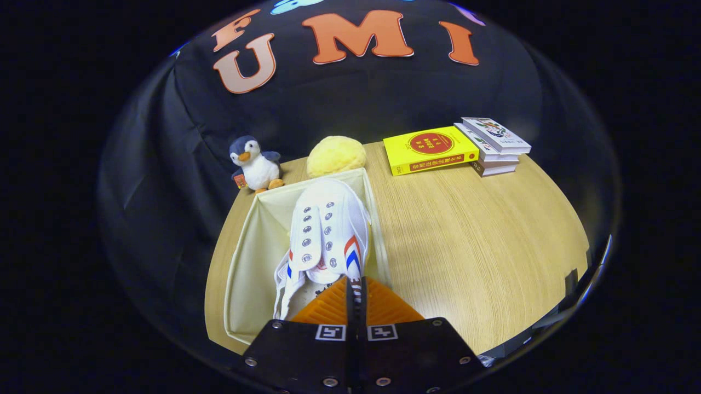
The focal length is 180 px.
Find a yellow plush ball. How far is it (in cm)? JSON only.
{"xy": [337, 155], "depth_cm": 42.1}
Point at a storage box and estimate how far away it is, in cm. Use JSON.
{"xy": [264, 241], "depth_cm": 26.8}
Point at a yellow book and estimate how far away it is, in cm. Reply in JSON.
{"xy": [427, 149], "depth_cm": 44.9}
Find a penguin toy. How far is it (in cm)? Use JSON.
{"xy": [259, 163], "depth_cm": 49.5}
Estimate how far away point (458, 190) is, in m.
0.396
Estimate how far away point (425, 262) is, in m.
0.289
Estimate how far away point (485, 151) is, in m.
0.388
